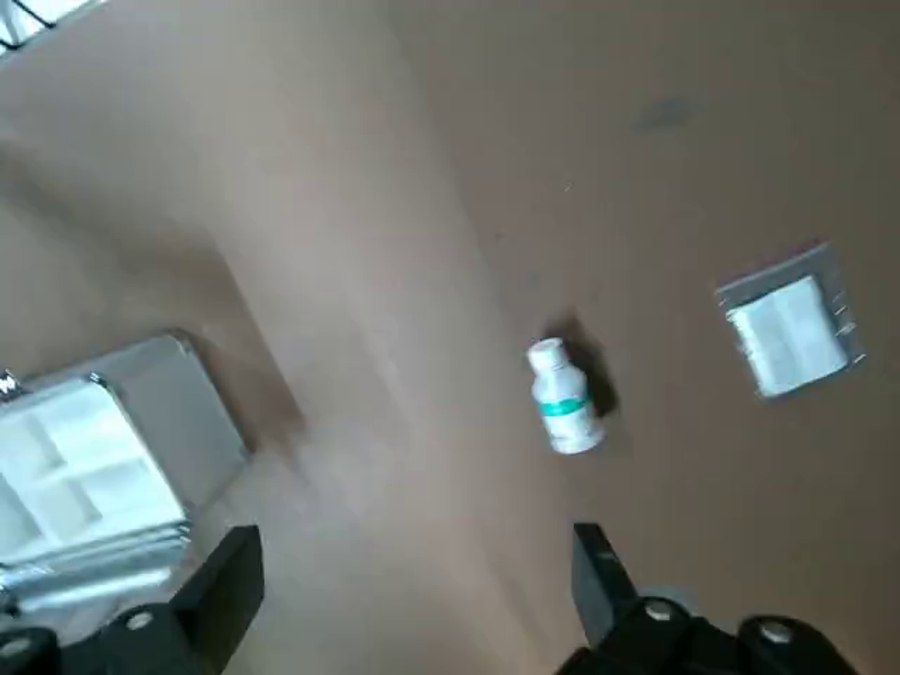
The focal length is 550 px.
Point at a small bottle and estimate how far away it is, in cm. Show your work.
Location: (573, 425)
Opposite edges: (543, 341), (581, 450)
Apparent span = sqrt((581 - 543)**2 + (450 - 341)**2) = 115 px
Actual span ~ 10.2 cm
Depth = focal length * actual span / apparent span = 550 * 10.2 / 115 = 48.8 cm
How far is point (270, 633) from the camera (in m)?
0.689
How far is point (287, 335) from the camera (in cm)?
53.7
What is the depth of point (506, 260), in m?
0.478
